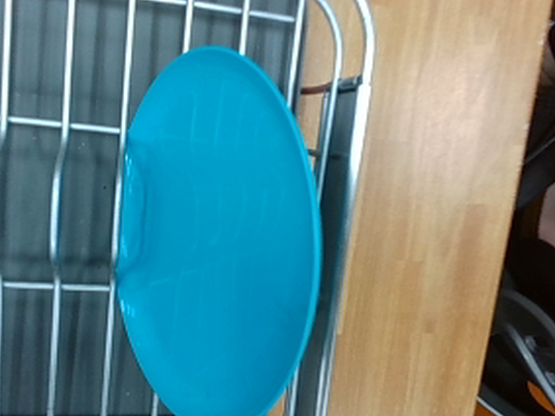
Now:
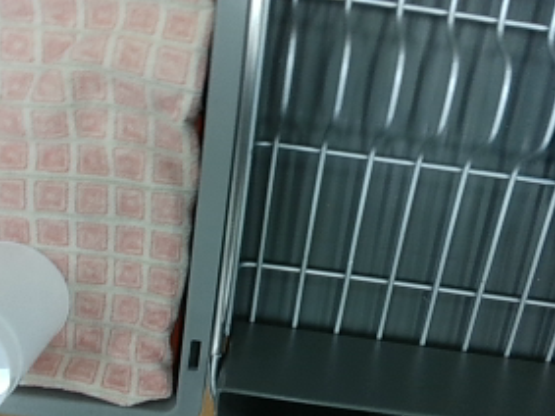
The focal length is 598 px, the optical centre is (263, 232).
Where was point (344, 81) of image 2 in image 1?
out of view
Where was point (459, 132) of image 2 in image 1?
[4, 241]
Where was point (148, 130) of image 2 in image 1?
out of view
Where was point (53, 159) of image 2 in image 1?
out of view
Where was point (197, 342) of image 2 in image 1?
out of view
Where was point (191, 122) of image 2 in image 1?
out of view
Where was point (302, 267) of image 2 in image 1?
out of view
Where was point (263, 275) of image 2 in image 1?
out of view
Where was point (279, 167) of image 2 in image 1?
out of view
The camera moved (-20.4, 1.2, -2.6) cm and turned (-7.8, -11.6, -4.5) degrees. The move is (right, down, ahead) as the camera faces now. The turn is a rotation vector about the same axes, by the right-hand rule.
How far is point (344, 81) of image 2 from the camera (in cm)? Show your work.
In image 1: out of view, so can't triangulate
Depth by eye: about 38.6 cm
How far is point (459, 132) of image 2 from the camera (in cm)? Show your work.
In image 1: (4, 241)
Lens distortion: small
Without the rotation = (4, 241) rotated by (7.8, 11.6, 4.5) degrees = (139, 146)
Disparity in x = 139 - 459 = -320 px
Pixels from centre = 139 - 263 = -124 px
Depth = (focal length * move right - pixels from centre * move ahead) / disparity = (598 * (-20.4) - (-124) * (-2.6)) / (-320) = (-12199.2 - 322.4) / (-320) = -12521.6 / (-320) = 39.1 cm
